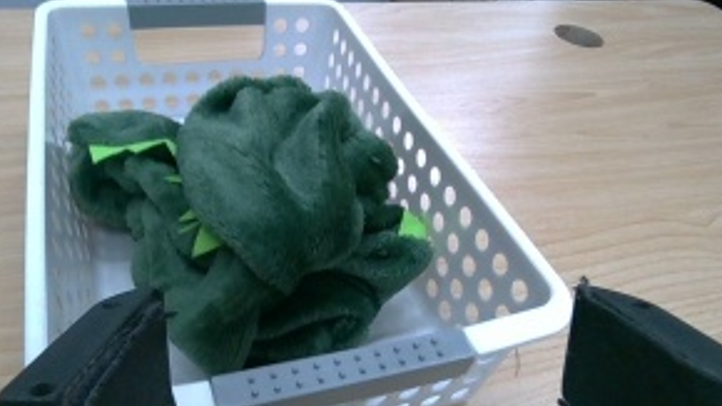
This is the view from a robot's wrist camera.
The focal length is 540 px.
End to end, the grey handle near (277, 392) spans about 78mm.
In this image, the depth of the dark green cloth near (270, 188) is roughly 173mm.
